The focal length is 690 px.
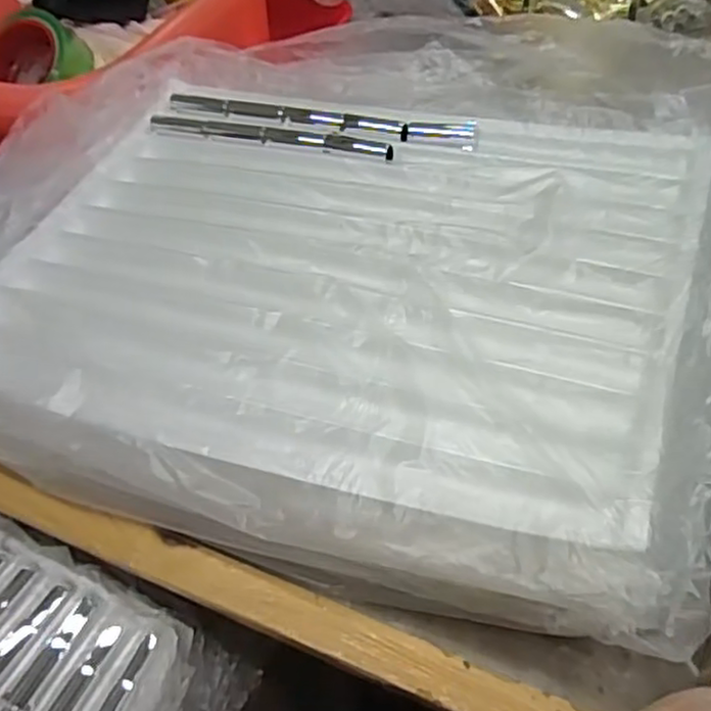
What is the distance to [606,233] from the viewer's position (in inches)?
15.91

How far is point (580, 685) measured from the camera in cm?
35.9

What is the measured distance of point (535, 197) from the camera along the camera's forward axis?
428mm

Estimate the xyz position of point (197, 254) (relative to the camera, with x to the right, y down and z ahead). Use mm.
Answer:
(-100, -63, 456)

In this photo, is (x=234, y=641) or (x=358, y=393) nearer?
(x=358, y=393)

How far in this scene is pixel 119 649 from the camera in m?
0.469

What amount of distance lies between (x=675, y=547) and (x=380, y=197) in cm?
28.9

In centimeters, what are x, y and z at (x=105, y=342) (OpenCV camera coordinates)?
(-14.0, -0.5, 40.1)

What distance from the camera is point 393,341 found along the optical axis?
374mm

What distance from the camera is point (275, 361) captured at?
0.384 meters

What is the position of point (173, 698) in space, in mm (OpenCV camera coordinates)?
(-114, 218, 427)

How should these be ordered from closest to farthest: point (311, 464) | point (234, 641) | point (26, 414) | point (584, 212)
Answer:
point (311, 464) < point (26, 414) < point (584, 212) < point (234, 641)

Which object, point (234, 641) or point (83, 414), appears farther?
point (234, 641)

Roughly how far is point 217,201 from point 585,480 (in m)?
0.328

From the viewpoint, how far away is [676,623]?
0.272 metres

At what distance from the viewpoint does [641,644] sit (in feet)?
1.063

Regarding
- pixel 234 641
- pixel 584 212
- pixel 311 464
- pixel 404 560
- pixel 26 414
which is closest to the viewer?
pixel 404 560

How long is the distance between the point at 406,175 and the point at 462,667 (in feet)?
1.034

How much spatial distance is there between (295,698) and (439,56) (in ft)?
2.054

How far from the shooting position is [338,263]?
42.4 cm

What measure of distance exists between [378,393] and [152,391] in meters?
0.123

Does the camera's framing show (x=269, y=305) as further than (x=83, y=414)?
Yes

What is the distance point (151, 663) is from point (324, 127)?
397 millimetres
